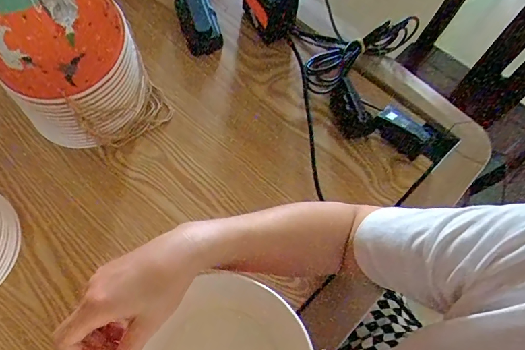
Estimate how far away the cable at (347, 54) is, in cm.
57.1
